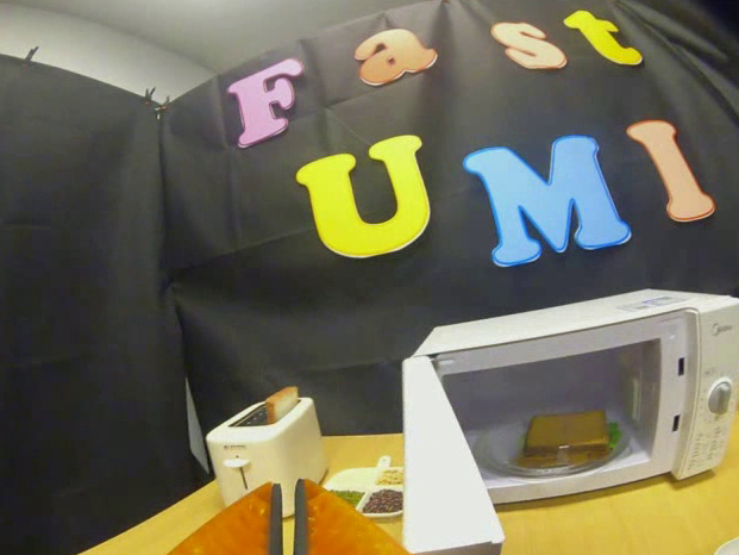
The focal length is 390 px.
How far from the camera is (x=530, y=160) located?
79.6 cm

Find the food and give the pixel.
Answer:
(564, 436)

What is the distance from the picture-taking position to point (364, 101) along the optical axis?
3.025 feet

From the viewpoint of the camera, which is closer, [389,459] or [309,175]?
[389,459]

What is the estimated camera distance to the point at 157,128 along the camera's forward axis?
1.052 meters

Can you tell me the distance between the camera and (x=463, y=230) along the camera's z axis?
2.745ft

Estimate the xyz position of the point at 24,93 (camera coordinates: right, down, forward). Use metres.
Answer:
(-0.833, -0.624, 0.602)

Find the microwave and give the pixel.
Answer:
(590, 393)

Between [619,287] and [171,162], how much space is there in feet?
4.102

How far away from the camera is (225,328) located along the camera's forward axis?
0.965 m

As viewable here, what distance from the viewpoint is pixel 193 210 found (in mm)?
1011

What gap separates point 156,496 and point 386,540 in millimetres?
986

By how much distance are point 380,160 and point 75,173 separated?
0.762 metres

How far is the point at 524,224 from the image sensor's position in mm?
799

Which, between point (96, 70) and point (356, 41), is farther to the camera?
point (96, 70)

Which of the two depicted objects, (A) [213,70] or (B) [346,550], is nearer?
(B) [346,550]

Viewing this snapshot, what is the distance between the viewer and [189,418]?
93.7 centimetres

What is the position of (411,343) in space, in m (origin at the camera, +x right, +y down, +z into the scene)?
(0.095, 0.164, 0.850)

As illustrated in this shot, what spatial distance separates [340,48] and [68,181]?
0.850 m
